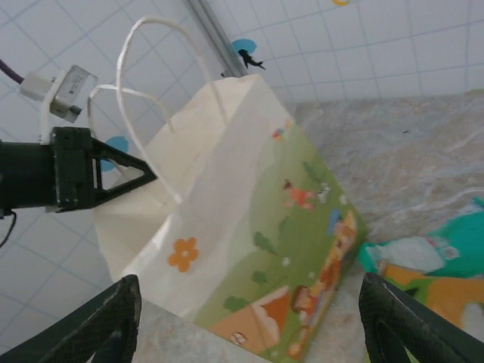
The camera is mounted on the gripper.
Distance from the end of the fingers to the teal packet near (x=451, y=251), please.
Around 30.9 centimeters
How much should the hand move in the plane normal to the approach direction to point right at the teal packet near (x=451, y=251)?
21.5 centimeters to the right, then 13.0 centimeters down
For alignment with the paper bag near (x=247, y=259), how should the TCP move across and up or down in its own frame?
0.1 centimeters to the left, then 9.8 centimeters down
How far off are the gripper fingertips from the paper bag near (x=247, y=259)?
Around 16.3 centimeters
